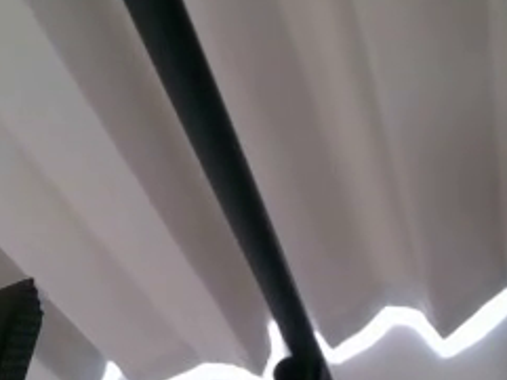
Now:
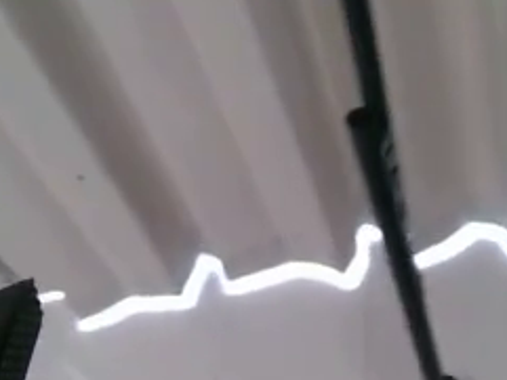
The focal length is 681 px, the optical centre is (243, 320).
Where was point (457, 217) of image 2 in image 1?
[369, 304]
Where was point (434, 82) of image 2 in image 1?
[336, 183]
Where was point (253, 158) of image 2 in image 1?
[153, 273]
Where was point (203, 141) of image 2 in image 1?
[95, 263]
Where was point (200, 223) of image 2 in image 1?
[103, 337]
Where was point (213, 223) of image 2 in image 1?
[117, 335]
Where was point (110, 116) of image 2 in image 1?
out of view
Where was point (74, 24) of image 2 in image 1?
out of view
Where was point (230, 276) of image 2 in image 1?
out of view
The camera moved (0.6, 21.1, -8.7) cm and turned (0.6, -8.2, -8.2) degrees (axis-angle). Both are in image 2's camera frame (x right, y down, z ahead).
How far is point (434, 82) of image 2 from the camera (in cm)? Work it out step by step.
Same point in image 1: (336, 183)
Lens distortion: small
Corrected for the turn = (336, 183) rotated by (-0.6, 8.2, 8.2) degrees = (456, 208)
Disparity in y = 208 - 82 = 126 px
Pixels from centre = 208 - 320 = -112 px
Depth = (focal length × move down - pixels from centre × move ahead) / disparity = (681 × 21.1 - (-112) × (-8.7)) / 126 = (14369.1 - 974.4) / 126 = 13394.7 / 126 = 106.3 cm
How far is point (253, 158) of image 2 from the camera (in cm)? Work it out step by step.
Same point in image 1: (153, 273)
Lens distortion: small
Corrected for the turn = (153, 273) rotated by (-0.6, 8.2, 8.2) degrees = (258, 275)
Disparity in y = 275 - 158 = 117 px
Pixels from centre = 275 - 320 = -45 px
Depth = (focal length × move down - pixels from centre × move ahead) / disparity = (681 × 21.1 - (-45) × (-8.7)) / 117 = (14369.1 - 391.5) / 117 = 13977.6 / 117 = 119.5 cm
